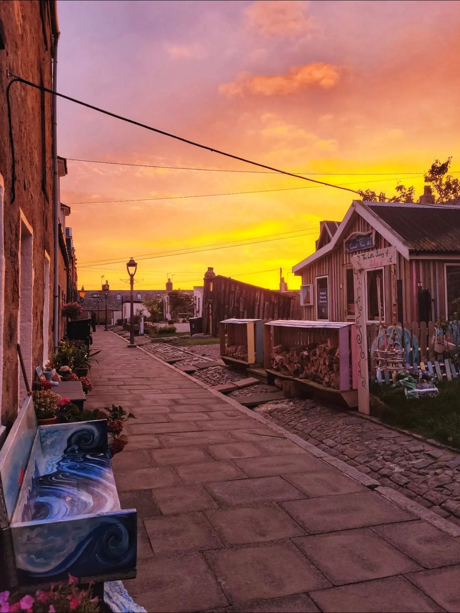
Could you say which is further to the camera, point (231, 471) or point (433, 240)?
point (433, 240)

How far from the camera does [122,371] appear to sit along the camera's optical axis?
14.4 metres

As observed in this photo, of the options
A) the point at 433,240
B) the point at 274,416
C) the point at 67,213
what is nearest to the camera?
the point at 274,416

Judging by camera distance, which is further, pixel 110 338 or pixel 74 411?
pixel 110 338

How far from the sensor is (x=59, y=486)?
3.56 m

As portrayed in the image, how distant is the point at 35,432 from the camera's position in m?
4.29

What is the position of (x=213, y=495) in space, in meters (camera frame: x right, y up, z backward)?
(-0.16, -1.80, -4.67)

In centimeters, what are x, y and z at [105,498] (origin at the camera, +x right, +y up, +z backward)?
(-85, -131, -335)

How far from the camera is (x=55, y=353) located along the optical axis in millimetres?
10016

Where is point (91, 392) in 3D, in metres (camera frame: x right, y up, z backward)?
(-2.96, -1.84, -10.47)

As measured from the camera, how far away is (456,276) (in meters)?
12.2

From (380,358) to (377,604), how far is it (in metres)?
5.93

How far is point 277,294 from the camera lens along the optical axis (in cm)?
2475

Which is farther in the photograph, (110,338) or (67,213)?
(110,338)

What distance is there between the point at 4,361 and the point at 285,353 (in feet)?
23.6

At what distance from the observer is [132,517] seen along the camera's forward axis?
2615 millimetres

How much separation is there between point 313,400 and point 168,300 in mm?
41908

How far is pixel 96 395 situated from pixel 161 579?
7426 millimetres

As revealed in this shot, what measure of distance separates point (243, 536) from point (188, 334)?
2517 cm

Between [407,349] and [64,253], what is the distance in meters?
10.3

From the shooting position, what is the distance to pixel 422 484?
16.8ft

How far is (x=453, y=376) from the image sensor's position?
881 cm

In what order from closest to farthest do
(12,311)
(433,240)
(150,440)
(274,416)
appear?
1. (12,311)
2. (150,440)
3. (274,416)
4. (433,240)
